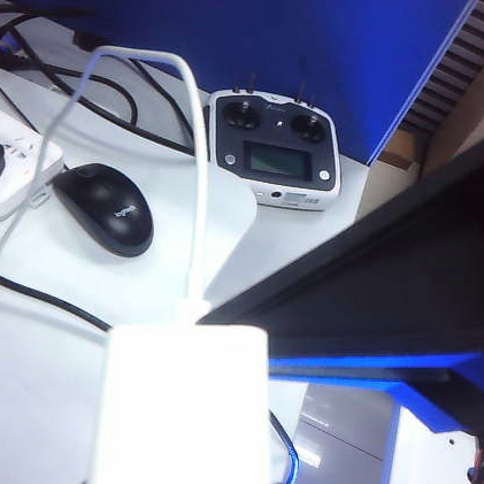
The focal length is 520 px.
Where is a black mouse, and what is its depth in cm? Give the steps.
Location: (110, 207)
Edges: (76, 167), (146, 250)
Size in pixels = √((146 − 76)² + (250 − 167)²) = 109 px
Physical size ≈ 10.1 cm
Distance = focal length × physical size / size in pixels = 520 × 10.1 / 109 = 48.2 cm
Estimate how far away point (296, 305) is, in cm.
12.5
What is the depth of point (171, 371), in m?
0.09
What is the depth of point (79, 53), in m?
0.70
